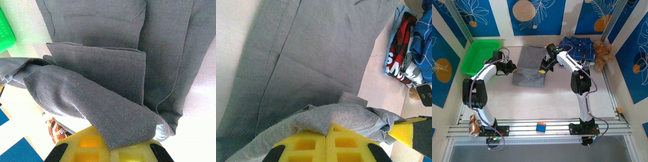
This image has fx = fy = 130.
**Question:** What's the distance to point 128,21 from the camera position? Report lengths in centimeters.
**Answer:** 15.3

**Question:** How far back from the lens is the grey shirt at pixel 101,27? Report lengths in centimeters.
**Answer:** 17.9

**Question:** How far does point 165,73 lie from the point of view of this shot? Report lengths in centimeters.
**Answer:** 15.3

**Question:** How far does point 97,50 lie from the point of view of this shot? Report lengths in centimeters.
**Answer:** 12.6

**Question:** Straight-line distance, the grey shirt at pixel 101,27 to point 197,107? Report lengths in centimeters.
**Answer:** 15.7

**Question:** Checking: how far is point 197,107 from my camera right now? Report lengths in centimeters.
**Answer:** 15.8

